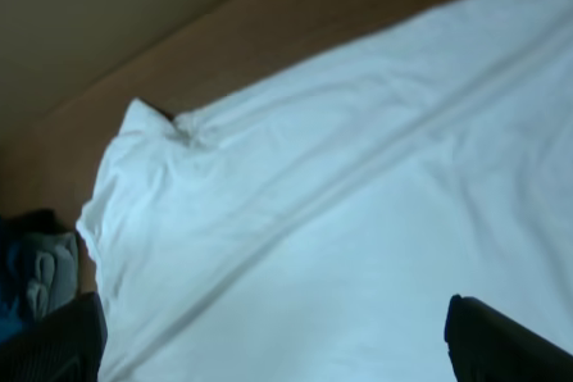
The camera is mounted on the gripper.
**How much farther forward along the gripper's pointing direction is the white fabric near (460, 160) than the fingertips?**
24.8 centimetres

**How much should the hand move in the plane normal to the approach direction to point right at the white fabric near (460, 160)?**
14.7 centimetres right; 7.4 centimetres down

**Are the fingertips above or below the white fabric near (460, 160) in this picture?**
below

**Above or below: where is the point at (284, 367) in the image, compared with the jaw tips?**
below

